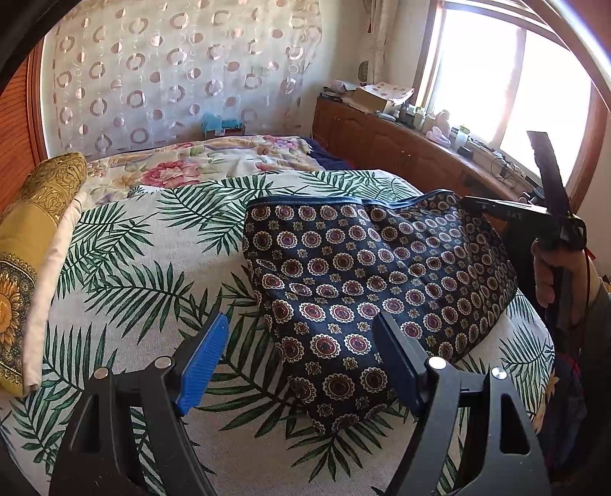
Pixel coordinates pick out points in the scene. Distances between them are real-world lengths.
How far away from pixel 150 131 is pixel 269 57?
1.100m

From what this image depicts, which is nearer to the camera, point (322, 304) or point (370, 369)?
point (370, 369)

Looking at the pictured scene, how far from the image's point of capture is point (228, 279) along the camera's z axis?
0.600 ft

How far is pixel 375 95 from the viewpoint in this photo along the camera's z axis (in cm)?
137.5

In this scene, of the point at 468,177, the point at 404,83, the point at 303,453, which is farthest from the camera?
the point at 404,83

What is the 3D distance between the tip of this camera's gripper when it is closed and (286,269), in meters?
0.041

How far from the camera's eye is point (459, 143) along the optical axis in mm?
1130

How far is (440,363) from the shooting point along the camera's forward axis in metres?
0.068

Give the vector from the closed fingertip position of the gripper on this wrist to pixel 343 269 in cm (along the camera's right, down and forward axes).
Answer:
(3.2, -2.6, 3.7)

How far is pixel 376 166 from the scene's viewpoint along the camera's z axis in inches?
59.63

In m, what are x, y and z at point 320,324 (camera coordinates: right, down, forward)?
(0.013, 0.038, 0.129)

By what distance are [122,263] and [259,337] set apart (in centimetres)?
14.3

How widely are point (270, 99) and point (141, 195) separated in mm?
1866

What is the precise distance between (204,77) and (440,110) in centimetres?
180.8

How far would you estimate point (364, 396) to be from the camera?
0.345 ft

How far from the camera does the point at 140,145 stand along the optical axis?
1.400 meters

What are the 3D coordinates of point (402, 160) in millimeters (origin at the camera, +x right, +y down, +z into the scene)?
(666, -617, 1320)

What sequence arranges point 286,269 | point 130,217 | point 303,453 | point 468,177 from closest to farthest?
point 303,453
point 286,269
point 130,217
point 468,177

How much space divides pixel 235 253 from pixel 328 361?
0.420 ft

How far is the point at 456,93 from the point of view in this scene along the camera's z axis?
3.657ft

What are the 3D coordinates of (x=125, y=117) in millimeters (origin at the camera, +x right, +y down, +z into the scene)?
(-1306, -1051, 1177)

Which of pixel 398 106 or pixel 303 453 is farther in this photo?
pixel 398 106

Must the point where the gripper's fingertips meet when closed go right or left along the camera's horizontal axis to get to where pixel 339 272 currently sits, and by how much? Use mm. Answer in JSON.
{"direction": "right", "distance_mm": 29}

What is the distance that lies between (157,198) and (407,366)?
29.7 cm

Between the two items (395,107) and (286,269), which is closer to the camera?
(286,269)

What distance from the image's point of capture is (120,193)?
66.3 cm

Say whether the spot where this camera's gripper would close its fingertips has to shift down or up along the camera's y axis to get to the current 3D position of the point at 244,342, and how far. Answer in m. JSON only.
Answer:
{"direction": "down", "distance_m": 0.022}
